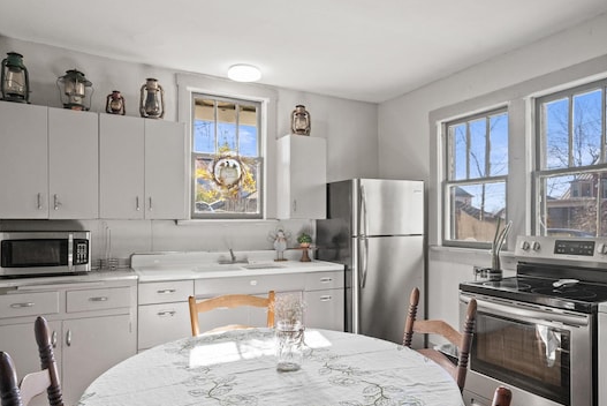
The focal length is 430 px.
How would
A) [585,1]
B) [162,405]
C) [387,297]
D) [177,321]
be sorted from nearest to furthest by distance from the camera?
[162,405]
[585,1]
[177,321]
[387,297]

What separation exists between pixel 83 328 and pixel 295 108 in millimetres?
2711

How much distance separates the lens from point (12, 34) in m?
3.24

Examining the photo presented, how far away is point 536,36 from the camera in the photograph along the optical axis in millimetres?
3156

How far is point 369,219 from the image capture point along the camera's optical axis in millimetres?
3949

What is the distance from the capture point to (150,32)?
3.16 metres

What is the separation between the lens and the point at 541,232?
3.23 meters

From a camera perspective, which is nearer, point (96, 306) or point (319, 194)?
point (96, 306)

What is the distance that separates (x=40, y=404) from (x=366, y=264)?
2645mm

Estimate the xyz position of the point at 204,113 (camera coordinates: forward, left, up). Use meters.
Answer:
(4.12, 0.93, 0.84)

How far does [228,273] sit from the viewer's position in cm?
344

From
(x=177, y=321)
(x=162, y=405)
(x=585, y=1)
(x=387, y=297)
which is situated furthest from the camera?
(x=387, y=297)

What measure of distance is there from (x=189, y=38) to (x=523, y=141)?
2648 millimetres

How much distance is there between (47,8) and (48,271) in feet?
5.71

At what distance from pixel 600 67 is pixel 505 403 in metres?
2.74

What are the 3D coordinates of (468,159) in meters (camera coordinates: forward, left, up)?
(3.96, -1.51, 0.39)

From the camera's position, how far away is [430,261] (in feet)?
13.8

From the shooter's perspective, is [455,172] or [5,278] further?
[455,172]

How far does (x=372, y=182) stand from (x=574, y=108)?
64.9 inches

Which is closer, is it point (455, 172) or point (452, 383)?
point (452, 383)

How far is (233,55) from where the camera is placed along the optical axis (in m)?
3.58

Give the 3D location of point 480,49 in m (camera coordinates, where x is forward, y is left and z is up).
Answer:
(3.41, -1.39, 1.21)

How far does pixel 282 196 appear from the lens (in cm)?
422
